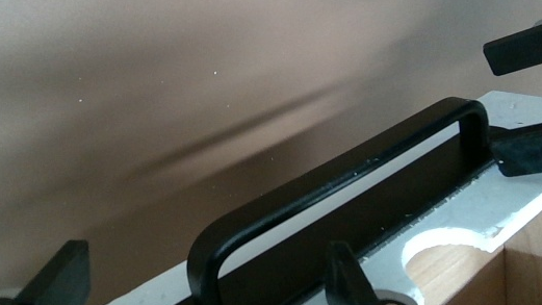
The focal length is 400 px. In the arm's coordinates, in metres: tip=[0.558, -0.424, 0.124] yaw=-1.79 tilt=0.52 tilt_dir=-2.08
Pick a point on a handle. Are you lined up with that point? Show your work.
Handle: at (234, 229)
Where the gripper would land: (125, 151)
Gap right in the image ≈ 0.005 m
Gap up in the image ≈ 0.016 m (measured in the arm's xy plane; from this camera angle, the point appears below the landing spot)
Image right, in the arm's axes = (cos(yaw), sin(yaw)) = (cos(-1.79), sin(-1.79)) = (-0.217, -0.976)
Image up, in the arm's axes = (-sin(yaw), cos(yaw)) = (0.976, -0.217)
Move = gap right × image right + gap up × image up = 0.005 × (-0.217, -0.976) + 0.016 × (0.976, -0.217) = (0.015, -0.008) m
Target = tip + move = (0.558, -0.424) + (0.015, -0.008) = (0.573, -0.432) m
Distance to move = √(0.015² + (-0.008)²) = 0.017 m
Lined up (within 0.02 m)? 0.017 < 0.02, so yes
